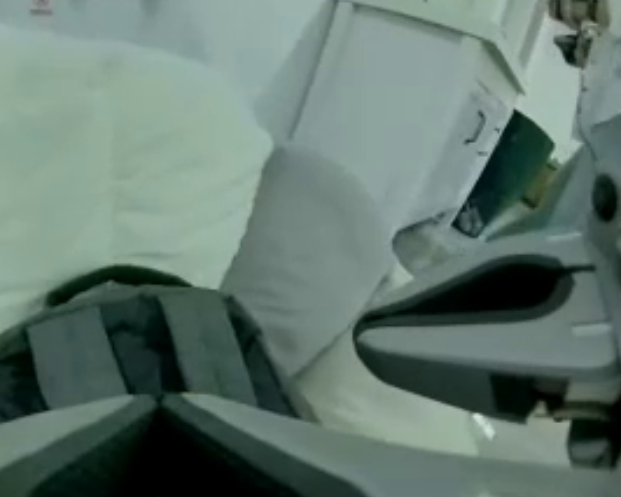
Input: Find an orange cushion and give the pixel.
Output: The camera can't see the orange cushion from here.
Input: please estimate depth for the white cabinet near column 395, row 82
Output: Measured from the camera, the white cabinet near column 395, row 82 is 1.056 m away.
